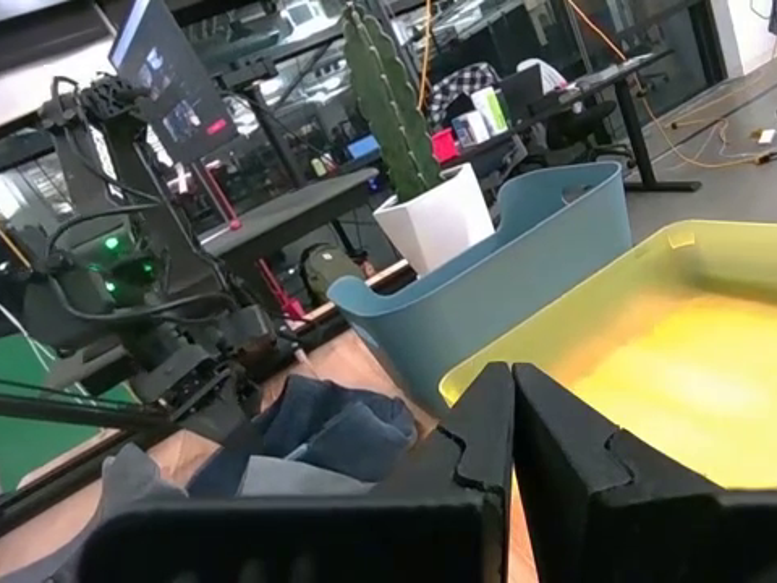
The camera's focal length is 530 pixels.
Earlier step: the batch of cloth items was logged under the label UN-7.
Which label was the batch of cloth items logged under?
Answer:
The batch of cloth items was logged under the label UN-7.
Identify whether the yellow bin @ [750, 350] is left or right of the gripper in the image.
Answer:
right
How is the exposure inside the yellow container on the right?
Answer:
The inside is very bright and looks overexposed, with little detail visible.
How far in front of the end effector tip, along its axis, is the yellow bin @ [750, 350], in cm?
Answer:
around 23.4 centimeters
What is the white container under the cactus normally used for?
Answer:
Holding a plant
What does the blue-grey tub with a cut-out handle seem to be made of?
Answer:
It seems to be made of plastic.
